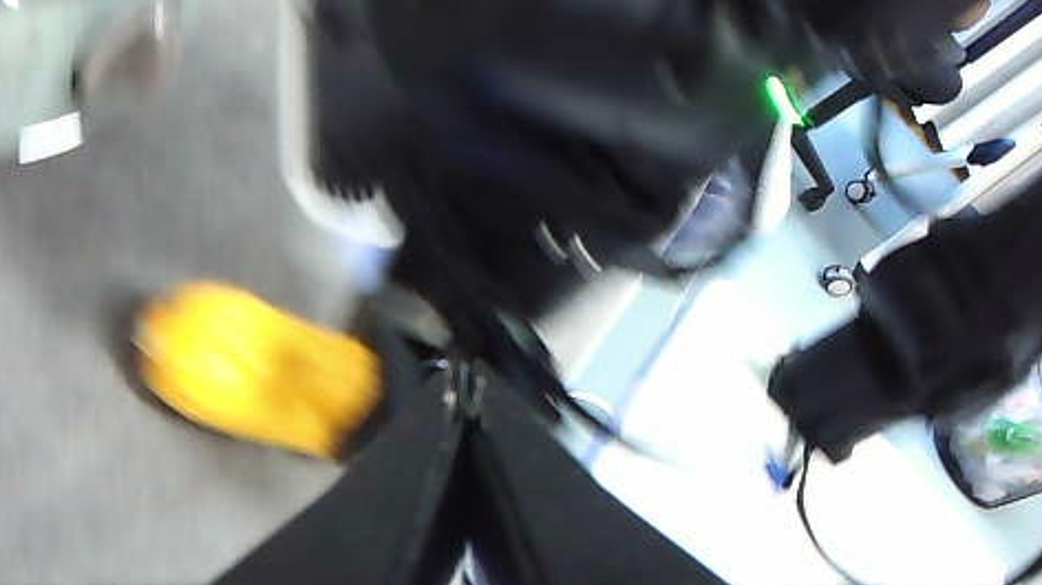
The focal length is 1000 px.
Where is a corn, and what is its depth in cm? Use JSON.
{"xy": [241, 367], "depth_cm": 31.9}
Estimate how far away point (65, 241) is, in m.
0.348
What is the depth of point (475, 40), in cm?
19.5
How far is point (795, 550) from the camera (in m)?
0.514
